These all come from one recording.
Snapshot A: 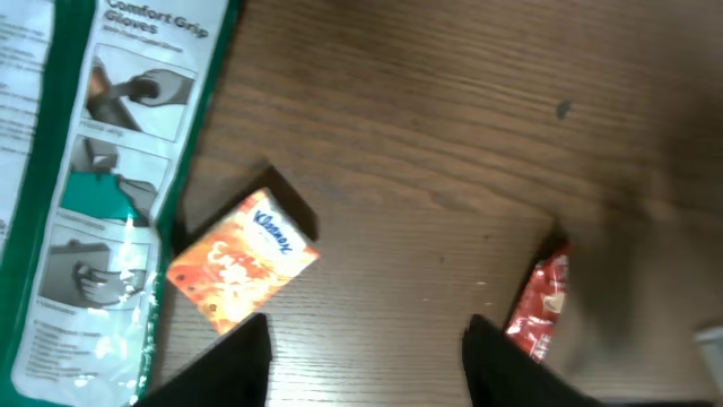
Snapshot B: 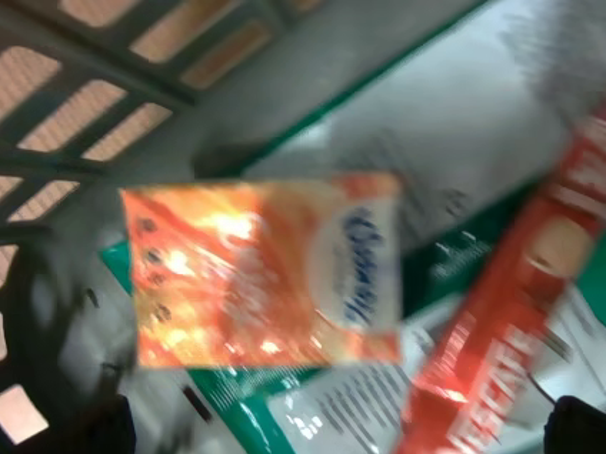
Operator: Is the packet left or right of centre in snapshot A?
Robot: left
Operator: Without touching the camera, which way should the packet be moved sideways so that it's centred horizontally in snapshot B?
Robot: left
